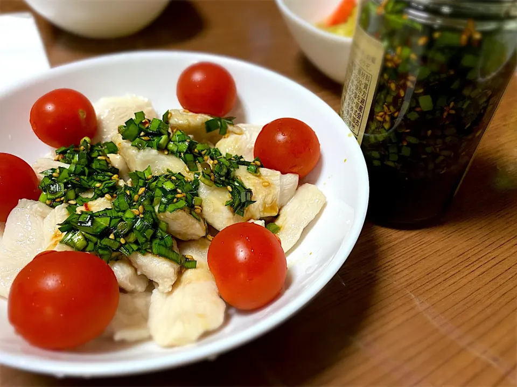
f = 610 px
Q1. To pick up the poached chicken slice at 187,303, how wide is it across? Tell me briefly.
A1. That'd be about 25 mm.

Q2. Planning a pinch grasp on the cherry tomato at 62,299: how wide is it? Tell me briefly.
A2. 30 mm

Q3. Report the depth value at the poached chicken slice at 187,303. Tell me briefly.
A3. It's roughly 201 mm from the lens.

